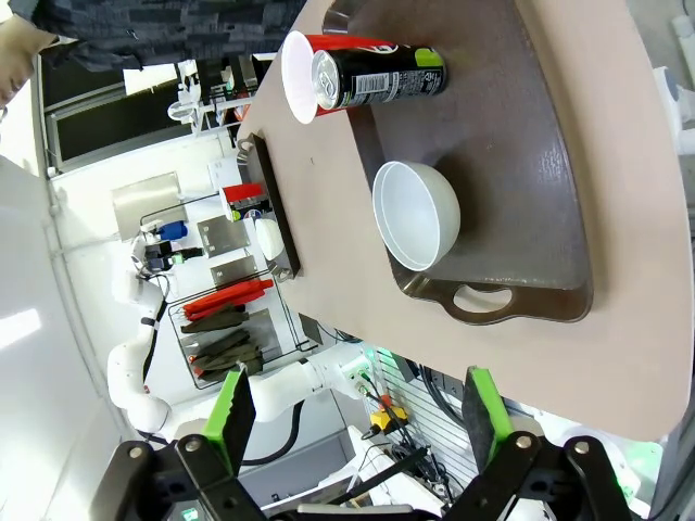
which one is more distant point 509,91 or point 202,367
point 202,367
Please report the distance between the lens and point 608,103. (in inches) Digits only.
8.3
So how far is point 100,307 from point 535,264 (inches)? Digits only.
177.0
